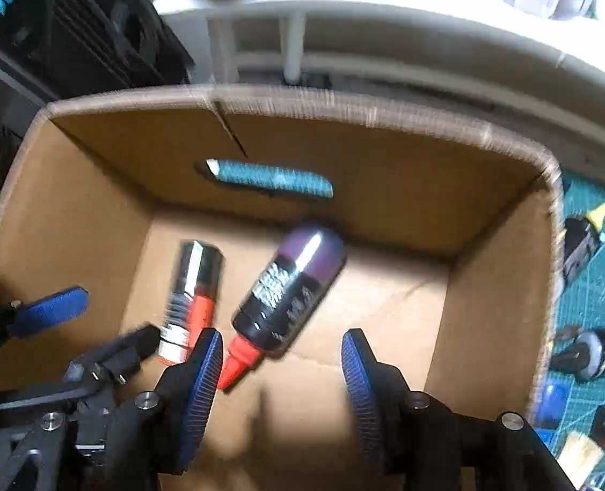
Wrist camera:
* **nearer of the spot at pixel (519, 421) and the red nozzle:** The spot at pixel (519, 421).
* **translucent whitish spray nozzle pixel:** Translucent whitish spray nozzle not visible.
